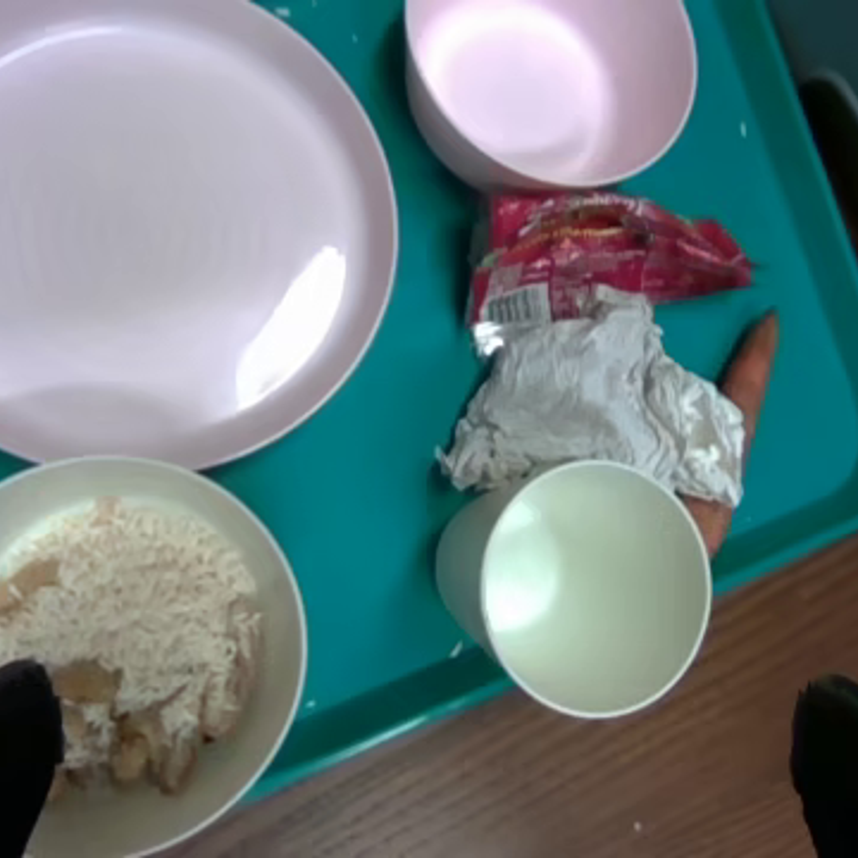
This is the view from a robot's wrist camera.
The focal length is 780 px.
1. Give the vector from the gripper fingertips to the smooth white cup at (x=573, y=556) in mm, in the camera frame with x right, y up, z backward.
(56, -14, -202)
